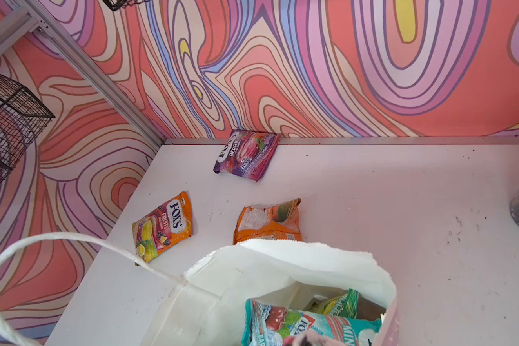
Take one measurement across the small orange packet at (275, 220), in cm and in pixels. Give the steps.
True size: about 12.6 cm
Edge pixels: (237, 222), (298, 219)
Size in the image = sqrt((298 - 237)^2 + (222 - 219)^2) = 61 px
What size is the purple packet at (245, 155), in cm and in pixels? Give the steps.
True size: about 11.8 cm
Edge pixels: (241, 176), (251, 131)
Size in the image = sqrt((251 - 241)^2 + (176 - 131)^2) = 46 px
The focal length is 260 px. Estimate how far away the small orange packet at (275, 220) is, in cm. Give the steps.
Distance from the camera = focal length * true size / size in the image = 260 * 12.6 / 61 = 53.7 cm
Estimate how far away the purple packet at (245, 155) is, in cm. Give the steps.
Distance from the camera = focal length * true size / size in the image = 260 * 11.8 / 46 = 66.7 cm
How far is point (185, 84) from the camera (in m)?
0.650
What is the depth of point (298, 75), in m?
0.536
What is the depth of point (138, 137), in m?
0.821
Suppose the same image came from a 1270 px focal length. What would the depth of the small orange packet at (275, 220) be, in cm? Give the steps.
Distance from the camera = focal length * true size / size in the image = 1270 * 12.6 / 61 = 262.3 cm
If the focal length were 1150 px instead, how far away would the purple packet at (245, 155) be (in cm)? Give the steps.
Distance from the camera = focal length * true size / size in the image = 1150 * 11.8 / 46 = 295.0 cm
